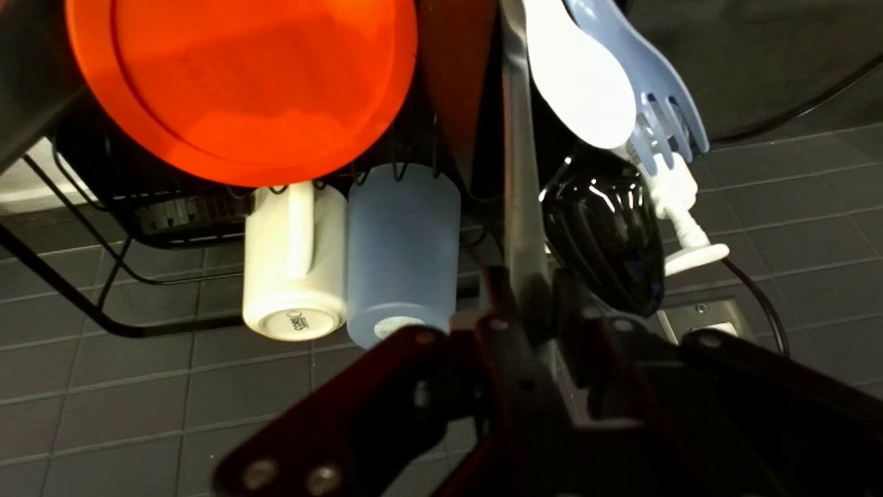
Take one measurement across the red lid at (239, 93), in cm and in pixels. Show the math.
Physical size ≈ 14.9 cm
Edges: (94, 93), (407, 93)
Size in pixels = 407 - 94 = 313 px
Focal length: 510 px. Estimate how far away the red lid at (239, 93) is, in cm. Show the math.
Distance = focal length · physical size / size in pixels = 510 · 14.9 / 313 = 24.3 cm
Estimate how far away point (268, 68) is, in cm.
25.7
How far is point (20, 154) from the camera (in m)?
0.220
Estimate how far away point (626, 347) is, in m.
0.117
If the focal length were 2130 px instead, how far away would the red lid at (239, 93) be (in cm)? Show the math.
Distance = focal length · physical size / size in pixels = 2130 · 14.9 / 313 = 101.4 cm
